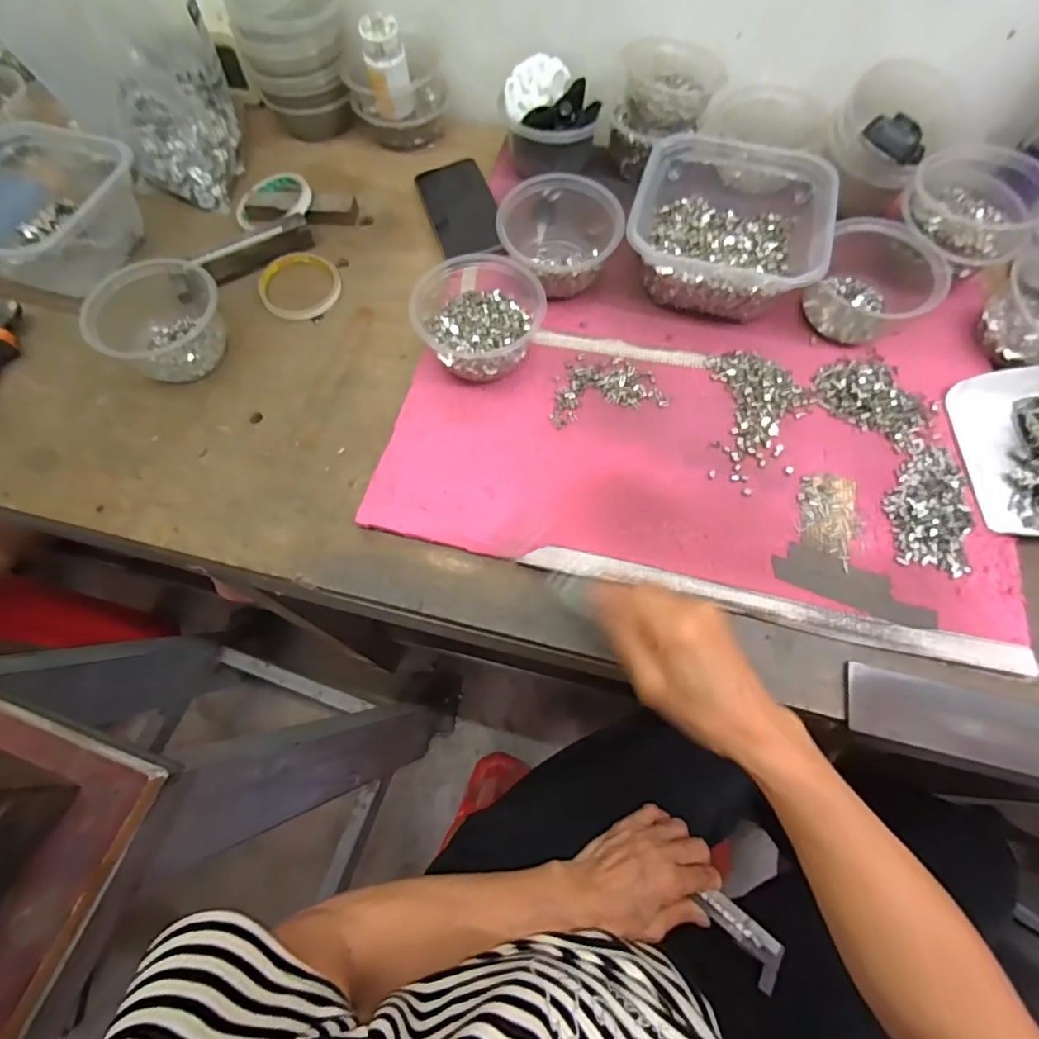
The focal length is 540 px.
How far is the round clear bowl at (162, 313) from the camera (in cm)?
50.8
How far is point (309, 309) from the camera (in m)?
0.565
